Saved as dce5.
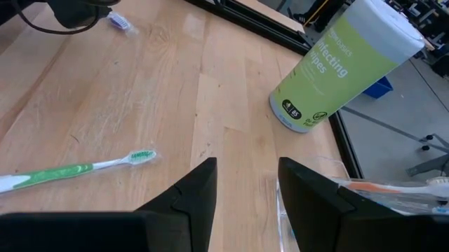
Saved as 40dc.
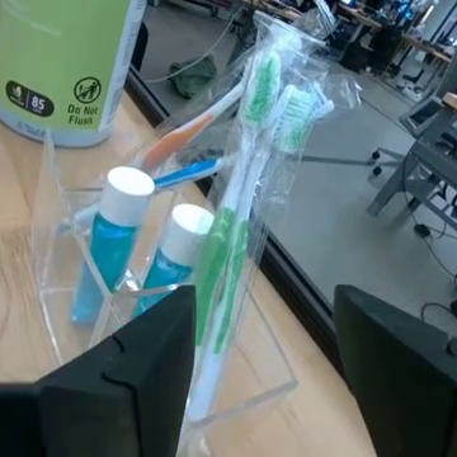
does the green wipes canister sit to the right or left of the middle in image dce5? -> right
